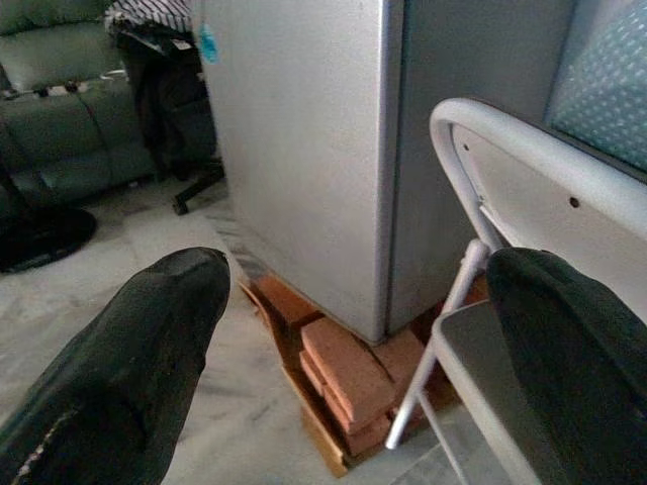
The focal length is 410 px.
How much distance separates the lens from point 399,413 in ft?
2.396

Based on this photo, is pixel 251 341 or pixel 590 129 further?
pixel 251 341

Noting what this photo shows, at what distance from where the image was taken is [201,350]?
0.085m

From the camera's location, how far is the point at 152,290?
7.1cm

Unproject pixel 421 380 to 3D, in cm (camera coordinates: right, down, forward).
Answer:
(16.1, 23.6, 66.9)

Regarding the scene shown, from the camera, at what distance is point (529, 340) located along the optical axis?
0.271 ft

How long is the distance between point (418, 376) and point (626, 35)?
0.573 meters

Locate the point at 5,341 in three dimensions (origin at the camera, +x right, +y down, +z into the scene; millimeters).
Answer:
(-843, 276, 1075)

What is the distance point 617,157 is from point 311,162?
0.442m

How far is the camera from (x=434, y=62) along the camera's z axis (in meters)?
0.488

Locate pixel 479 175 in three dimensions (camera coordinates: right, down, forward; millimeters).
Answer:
(150, -60, 391)

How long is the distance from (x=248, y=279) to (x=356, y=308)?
529mm

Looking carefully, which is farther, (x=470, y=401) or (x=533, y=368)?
(x=470, y=401)

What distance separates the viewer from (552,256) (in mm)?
88

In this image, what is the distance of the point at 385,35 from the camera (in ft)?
1.426

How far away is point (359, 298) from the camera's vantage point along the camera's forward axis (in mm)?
700

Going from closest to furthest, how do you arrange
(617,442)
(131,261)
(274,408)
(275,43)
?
(617,442) → (275,43) → (274,408) → (131,261)

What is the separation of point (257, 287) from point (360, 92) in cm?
69.0

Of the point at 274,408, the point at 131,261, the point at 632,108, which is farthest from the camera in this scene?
the point at 131,261

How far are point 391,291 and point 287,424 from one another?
0.392 m

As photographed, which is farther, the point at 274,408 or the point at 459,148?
the point at 274,408

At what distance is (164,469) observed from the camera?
72 mm

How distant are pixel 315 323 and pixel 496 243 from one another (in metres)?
0.424
